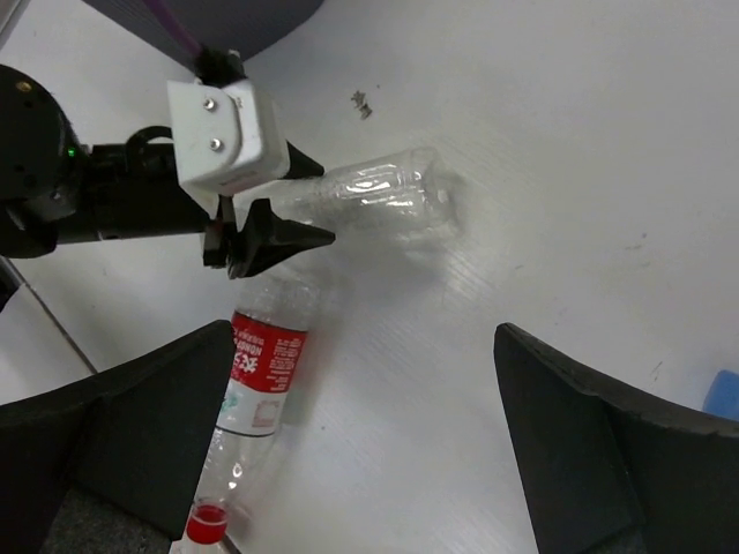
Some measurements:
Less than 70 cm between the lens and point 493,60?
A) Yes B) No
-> A) Yes
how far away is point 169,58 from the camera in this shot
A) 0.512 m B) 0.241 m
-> A) 0.512 m
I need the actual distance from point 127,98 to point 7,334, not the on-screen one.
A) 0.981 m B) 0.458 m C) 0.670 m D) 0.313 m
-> D) 0.313 m
